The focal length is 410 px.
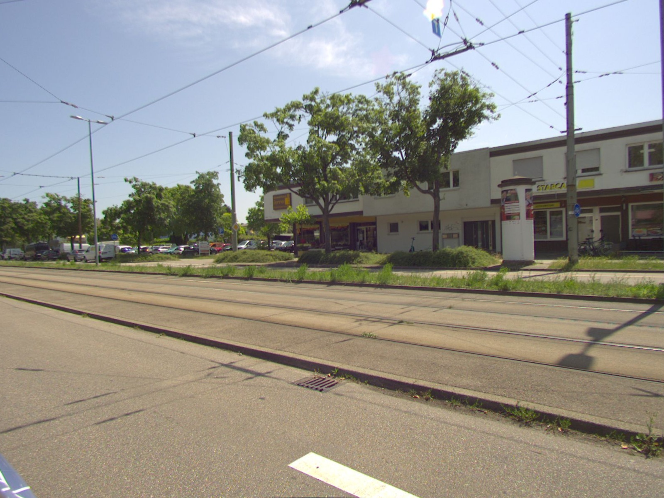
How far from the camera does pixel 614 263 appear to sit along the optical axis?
18272mm

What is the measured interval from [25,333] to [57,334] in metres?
0.74

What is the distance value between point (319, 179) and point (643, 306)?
78.1 feet

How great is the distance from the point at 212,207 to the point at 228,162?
43.3 ft

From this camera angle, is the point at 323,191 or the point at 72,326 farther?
the point at 323,191

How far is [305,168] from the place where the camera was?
27.0 m

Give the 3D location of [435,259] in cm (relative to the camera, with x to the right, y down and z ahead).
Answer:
(540, 50, 2185)

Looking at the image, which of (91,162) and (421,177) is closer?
(421,177)

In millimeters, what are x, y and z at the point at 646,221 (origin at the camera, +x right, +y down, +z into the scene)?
(20674, -1758, 28092)

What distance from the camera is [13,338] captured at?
7.18 meters

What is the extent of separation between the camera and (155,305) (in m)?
10.7

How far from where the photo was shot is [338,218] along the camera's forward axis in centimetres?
3576

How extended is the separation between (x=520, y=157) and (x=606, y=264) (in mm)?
10267

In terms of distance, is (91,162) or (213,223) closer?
(91,162)

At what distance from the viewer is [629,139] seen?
22.9m

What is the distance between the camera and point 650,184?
22.4 metres

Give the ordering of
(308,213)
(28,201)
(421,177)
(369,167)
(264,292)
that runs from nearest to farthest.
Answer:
(264,292) → (421,177) → (369,167) → (308,213) → (28,201)

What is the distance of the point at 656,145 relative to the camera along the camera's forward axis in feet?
77.6

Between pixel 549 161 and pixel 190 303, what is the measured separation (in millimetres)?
23037

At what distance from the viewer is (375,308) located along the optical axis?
909 cm

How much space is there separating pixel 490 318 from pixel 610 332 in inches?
69.7

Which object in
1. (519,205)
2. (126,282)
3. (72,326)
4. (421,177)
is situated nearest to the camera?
(72,326)

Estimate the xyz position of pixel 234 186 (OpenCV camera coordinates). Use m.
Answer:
(-8.10, -5.03, 33.97)
